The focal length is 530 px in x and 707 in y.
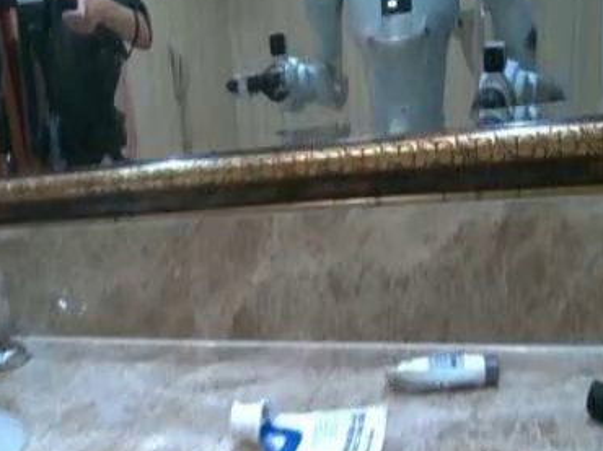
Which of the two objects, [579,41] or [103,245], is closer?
[103,245]

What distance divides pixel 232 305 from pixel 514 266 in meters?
0.334

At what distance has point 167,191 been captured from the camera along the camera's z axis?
668 millimetres

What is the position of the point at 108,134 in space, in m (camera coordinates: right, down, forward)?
(-0.648, -0.225, 1.854)

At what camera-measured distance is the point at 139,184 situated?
2.219 ft

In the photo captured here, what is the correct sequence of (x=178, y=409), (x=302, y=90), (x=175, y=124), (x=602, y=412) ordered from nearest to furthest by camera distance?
(x=602, y=412) → (x=178, y=409) → (x=302, y=90) → (x=175, y=124)

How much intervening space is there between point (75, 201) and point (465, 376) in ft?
1.710

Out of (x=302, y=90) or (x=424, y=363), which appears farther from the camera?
(x=302, y=90)

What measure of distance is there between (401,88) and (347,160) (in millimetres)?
830

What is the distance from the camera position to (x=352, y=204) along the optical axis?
23.51 inches

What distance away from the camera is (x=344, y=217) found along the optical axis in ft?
1.974

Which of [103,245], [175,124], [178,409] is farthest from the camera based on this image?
[175,124]

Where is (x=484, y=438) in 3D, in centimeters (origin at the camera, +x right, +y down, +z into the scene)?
(15.5, 13.5, 43.0)

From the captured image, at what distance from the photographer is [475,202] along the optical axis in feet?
1.807

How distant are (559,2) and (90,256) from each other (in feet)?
9.382

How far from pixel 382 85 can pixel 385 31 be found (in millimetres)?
97

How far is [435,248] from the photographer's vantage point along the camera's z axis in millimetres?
571

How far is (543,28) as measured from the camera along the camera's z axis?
282.2 centimetres

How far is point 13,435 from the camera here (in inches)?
21.85

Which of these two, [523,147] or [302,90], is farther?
[302,90]

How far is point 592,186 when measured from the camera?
51.1cm

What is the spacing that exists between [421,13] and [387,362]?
0.918 m

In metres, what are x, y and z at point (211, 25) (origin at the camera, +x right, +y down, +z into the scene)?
(-0.511, -0.847, 3.159)
